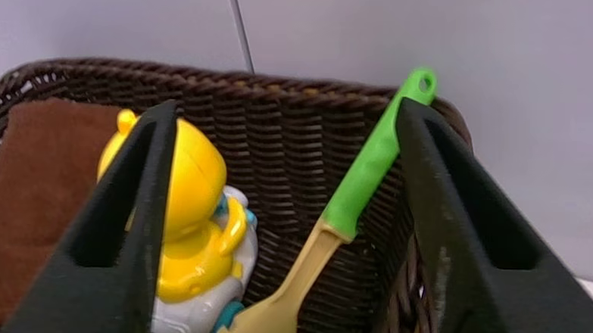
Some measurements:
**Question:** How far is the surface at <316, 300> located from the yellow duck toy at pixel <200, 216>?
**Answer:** 3.9 inches

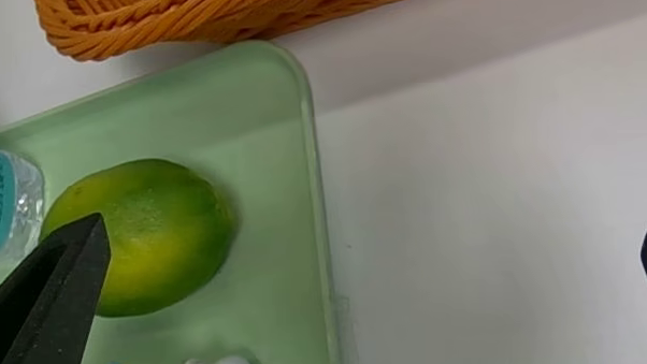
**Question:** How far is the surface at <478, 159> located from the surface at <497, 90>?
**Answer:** 1.3 inches

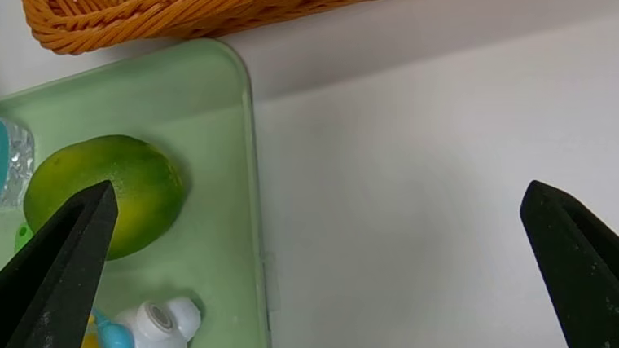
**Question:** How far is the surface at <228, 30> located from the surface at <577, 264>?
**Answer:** 10.2 inches

